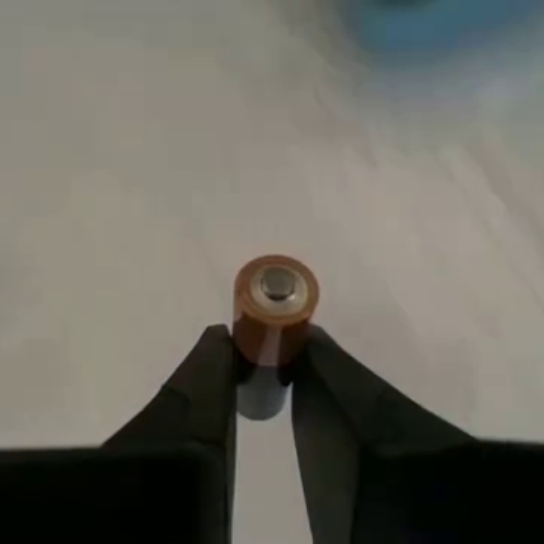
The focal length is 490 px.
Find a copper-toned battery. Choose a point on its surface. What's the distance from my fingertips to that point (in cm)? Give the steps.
Where the fingertips would meet: pixel (259, 354), depth ≈ 10.9 cm
Copper-toned battery: pixel (274, 289), depth ≈ 9.6 cm
Forward = object depth - fingertip depth = 9.6 - 10.9 = -1.3 cm
Right of the fingertips ≈ 0.2 cm
Down from the fingertips ≈ -1.5 cm
Distance = √(forward² + right² + down²) = √((-1.3)² + 0.2² + (-1.5)²) = 2.0 cm
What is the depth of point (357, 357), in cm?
24.9
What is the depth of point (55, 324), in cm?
30.5
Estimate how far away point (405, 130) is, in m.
0.254
